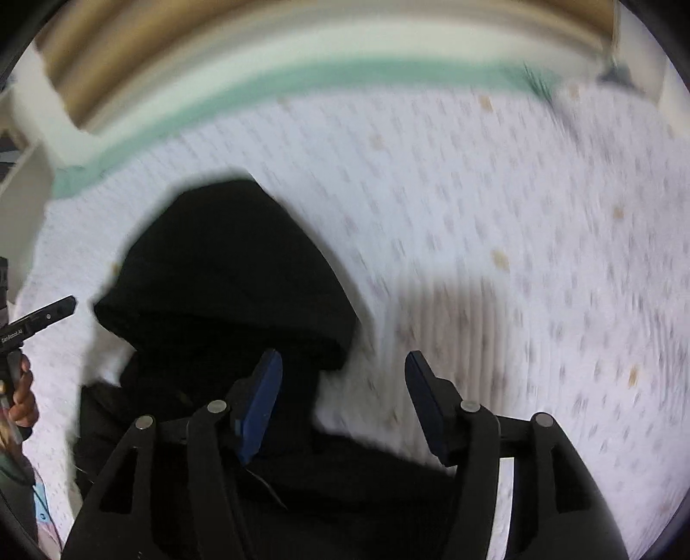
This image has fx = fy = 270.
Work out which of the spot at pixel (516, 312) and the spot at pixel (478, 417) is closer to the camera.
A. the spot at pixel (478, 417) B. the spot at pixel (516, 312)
A
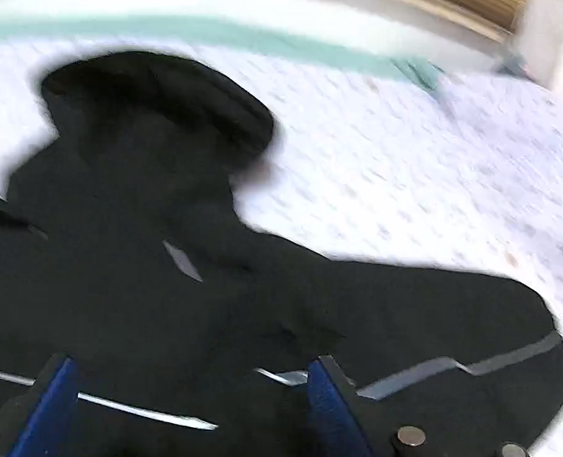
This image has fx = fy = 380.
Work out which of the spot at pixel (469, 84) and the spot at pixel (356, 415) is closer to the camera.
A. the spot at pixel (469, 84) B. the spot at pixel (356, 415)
B
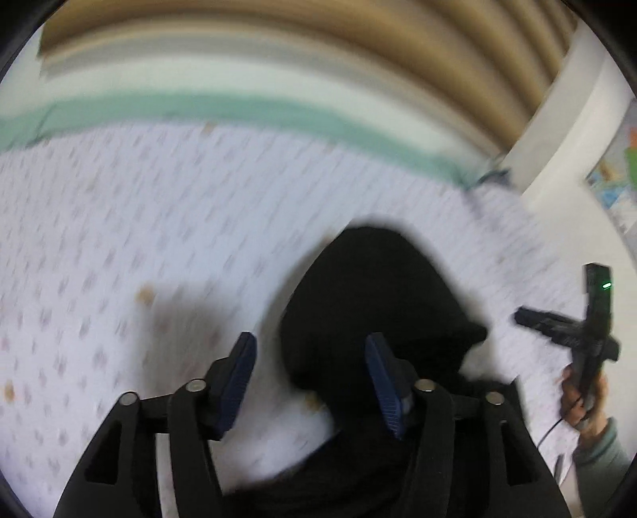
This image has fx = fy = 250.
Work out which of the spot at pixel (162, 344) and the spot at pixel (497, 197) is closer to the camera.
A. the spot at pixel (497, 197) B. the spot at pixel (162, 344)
B
